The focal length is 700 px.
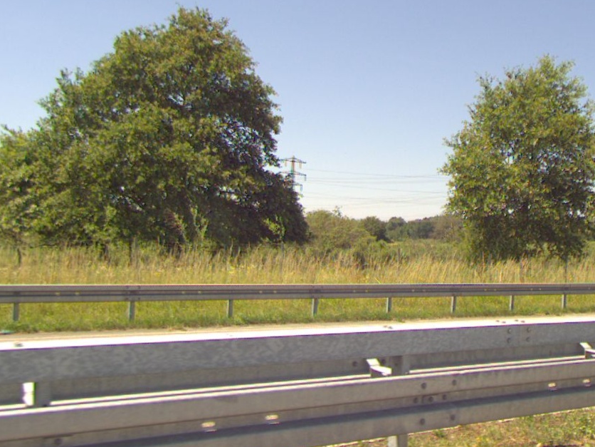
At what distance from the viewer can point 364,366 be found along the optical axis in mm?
4411

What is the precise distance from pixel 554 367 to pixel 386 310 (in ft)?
37.4

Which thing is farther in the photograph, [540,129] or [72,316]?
[540,129]

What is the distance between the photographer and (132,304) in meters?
14.0

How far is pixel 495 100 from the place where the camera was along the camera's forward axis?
104 ft

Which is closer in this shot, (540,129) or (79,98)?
(540,129)

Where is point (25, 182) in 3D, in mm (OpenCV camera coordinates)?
(-13320, -1895, 35752)

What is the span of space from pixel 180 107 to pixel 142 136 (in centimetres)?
360

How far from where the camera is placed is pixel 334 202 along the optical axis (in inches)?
2778

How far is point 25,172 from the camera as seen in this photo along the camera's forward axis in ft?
118

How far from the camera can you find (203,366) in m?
3.60

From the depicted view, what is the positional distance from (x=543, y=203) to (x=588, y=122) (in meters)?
5.71

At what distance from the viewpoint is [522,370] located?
164 inches

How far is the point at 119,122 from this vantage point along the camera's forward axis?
3279cm

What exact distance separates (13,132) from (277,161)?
45.6ft

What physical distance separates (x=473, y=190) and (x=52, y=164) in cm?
2052

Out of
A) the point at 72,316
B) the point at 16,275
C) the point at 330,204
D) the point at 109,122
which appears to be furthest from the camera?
the point at 330,204

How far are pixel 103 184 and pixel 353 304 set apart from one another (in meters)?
19.3

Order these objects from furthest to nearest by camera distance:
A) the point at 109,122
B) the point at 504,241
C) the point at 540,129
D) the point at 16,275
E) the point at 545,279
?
the point at 109,122 → the point at 504,241 → the point at 540,129 → the point at 545,279 → the point at 16,275

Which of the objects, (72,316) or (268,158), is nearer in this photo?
(72,316)

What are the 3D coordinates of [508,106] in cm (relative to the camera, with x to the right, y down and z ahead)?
(893, -474, 2917)

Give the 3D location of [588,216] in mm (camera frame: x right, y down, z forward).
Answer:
(12192, -283, 28571)

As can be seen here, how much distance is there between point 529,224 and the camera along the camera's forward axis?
30.4 m
